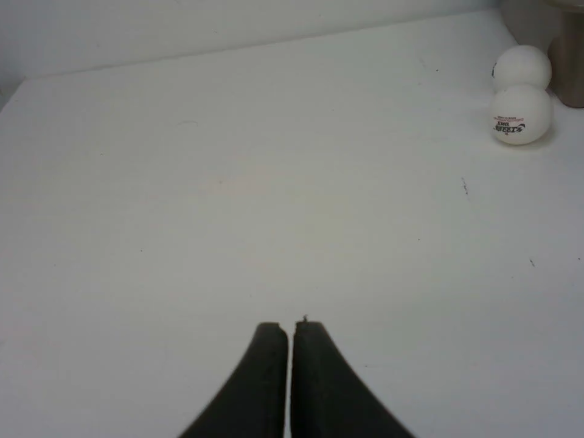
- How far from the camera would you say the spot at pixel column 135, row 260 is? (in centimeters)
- Depth: 35 centimeters.
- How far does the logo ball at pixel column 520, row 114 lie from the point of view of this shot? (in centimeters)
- The depth is 36 centimeters.
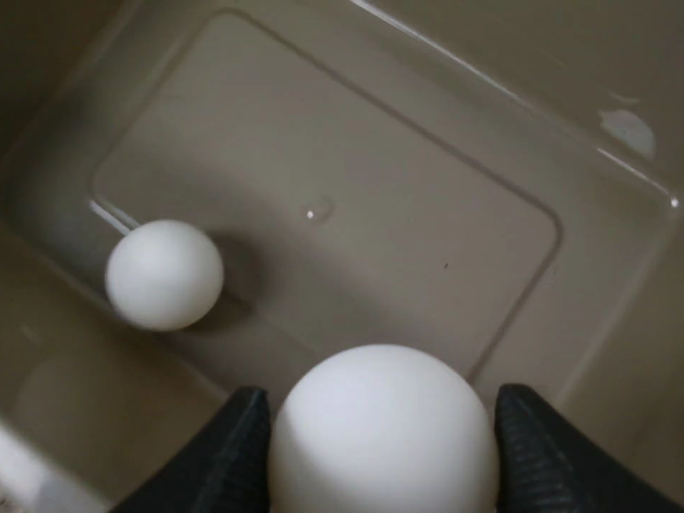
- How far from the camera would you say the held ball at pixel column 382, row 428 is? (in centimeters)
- Depth: 10 centimeters.
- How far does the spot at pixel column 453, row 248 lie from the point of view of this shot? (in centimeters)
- The depth is 25 centimeters.
